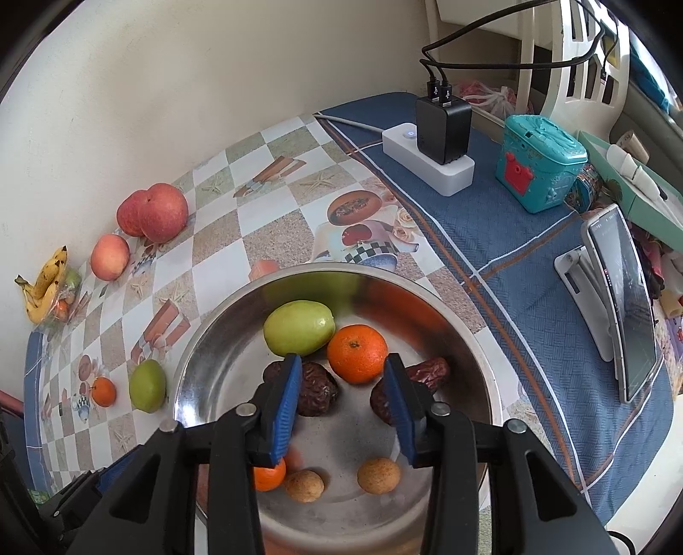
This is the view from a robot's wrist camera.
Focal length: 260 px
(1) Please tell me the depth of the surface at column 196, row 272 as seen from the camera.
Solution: 9.5 in.
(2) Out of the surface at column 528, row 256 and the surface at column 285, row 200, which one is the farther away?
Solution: The surface at column 285, row 200.
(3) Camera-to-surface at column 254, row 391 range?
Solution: 7.3 in.
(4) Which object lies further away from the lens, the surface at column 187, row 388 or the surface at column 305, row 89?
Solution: The surface at column 305, row 89.
